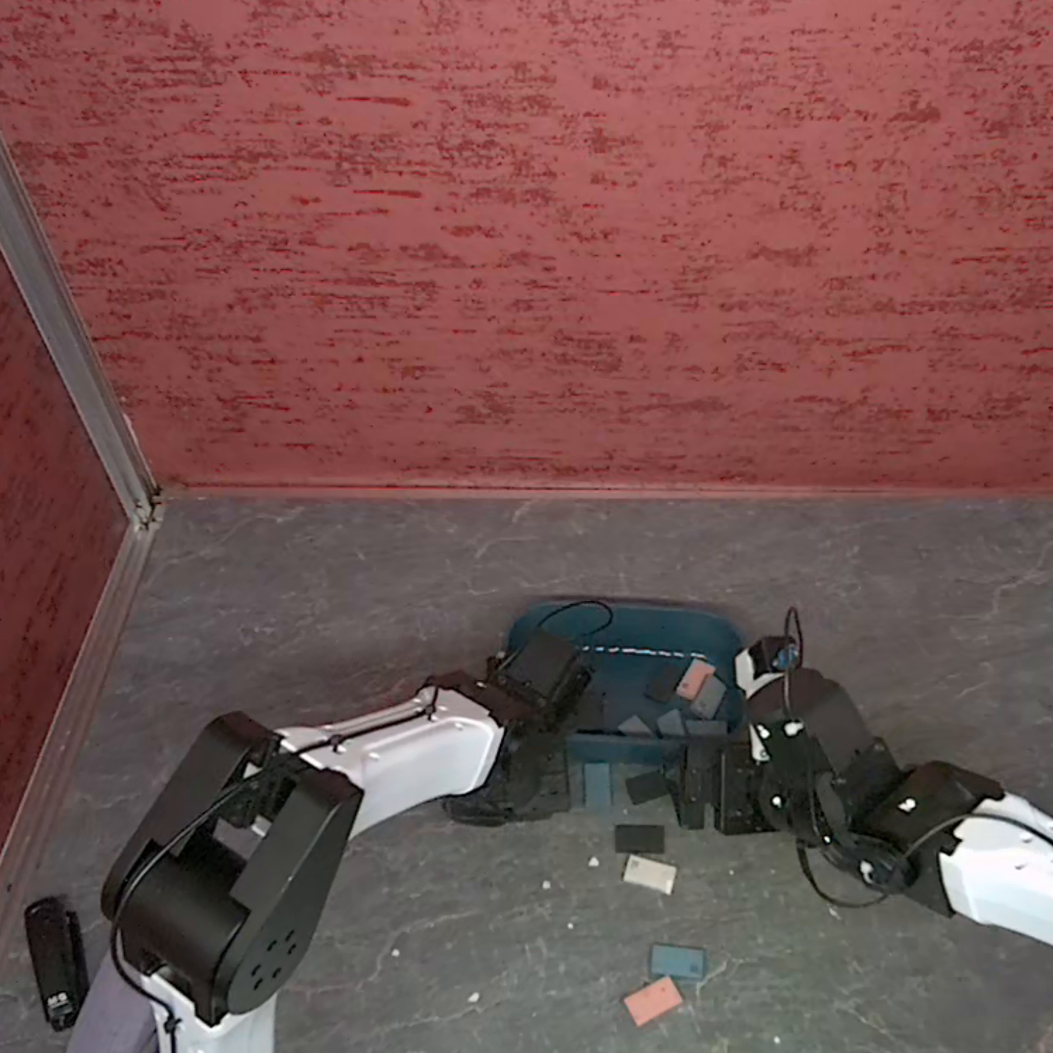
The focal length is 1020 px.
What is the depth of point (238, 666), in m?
1.077
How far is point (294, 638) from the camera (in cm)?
110.1
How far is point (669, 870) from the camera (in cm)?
92.6
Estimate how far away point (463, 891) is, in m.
0.921
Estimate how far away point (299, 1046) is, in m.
0.837
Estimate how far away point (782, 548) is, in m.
1.193
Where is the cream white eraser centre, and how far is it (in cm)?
(646, 870), 93.0 cm
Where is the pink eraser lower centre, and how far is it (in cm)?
(660, 998), 85.4 cm
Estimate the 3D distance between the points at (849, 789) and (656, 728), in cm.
38.0
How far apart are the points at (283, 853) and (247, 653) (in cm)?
62.5
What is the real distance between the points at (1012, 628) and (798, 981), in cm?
47.6
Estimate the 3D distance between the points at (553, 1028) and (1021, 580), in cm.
71.5
